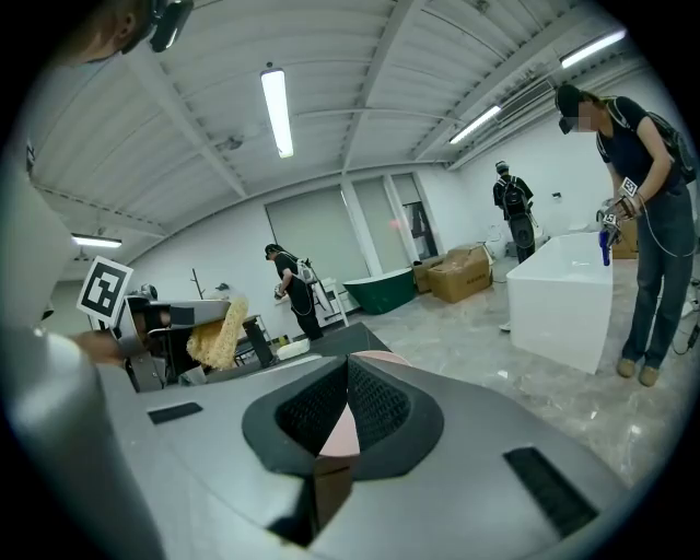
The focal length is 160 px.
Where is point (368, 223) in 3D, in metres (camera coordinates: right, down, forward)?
(0.371, -1.094, 3.326)

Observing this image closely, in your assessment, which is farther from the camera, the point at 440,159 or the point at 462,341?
the point at 440,159

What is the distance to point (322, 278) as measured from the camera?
3.124m

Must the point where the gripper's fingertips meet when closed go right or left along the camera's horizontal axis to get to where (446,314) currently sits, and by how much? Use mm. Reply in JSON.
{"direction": "right", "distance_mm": 1212}

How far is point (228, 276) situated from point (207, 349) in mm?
3242

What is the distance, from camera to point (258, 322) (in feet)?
8.131

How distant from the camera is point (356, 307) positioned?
310.3cm

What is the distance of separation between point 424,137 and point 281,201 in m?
3.175

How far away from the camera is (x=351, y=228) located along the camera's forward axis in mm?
3260

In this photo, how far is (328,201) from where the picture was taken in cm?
314.9

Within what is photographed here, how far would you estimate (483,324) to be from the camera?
137.2cm

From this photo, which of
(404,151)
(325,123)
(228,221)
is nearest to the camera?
(325,123)

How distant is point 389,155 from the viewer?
3.058 m

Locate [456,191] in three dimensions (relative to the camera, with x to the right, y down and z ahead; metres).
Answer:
(2.768, -2.199, 3.596)

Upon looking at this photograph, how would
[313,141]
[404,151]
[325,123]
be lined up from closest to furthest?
1. [325,123]
2. [313,141]
3. [404,151]

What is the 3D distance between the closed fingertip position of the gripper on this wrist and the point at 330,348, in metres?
0.495

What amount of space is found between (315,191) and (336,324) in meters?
2.581

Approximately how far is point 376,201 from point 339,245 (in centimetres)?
128.8

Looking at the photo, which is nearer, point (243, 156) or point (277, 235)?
point (243, 156)

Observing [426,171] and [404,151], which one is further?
[426,171]

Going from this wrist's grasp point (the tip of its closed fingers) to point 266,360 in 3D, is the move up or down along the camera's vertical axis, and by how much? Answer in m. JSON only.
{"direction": "down", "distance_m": 0.257}

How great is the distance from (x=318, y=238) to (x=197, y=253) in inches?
94.85

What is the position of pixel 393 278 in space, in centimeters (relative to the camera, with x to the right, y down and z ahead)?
(68.8, 3.0, 259.3)

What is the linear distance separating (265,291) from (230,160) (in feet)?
7.201

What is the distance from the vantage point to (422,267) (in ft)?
8.758

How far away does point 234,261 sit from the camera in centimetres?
268.0

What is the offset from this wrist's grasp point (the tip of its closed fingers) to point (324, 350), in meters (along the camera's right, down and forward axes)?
(-0.084, 0.209, 0.446)
